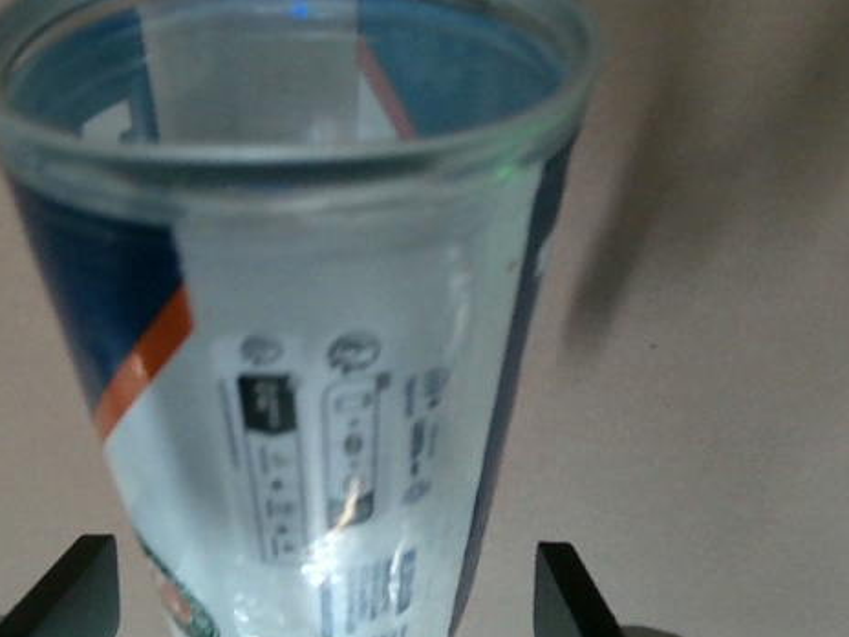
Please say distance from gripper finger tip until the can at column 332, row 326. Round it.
I estimate 0.11 m.
